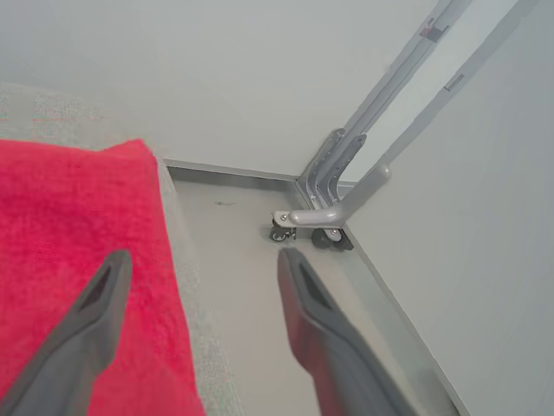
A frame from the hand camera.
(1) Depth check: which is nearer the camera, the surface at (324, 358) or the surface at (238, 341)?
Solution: The surface at (324, 358)
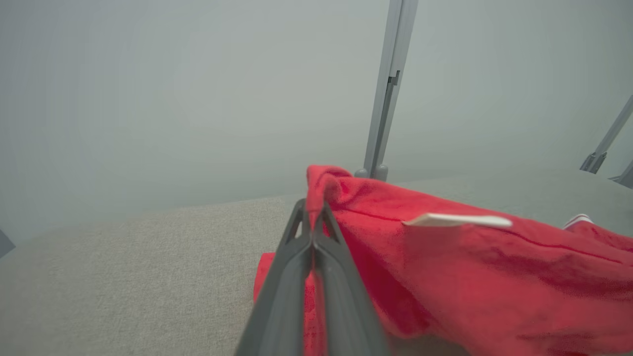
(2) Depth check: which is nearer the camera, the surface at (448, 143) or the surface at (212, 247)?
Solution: The surface at (212, 247)
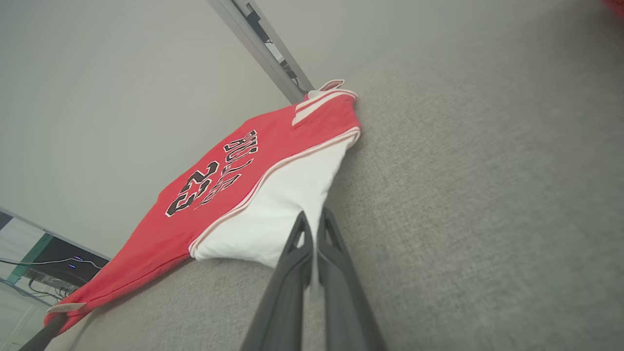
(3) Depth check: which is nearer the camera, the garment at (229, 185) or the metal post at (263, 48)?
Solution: The garment
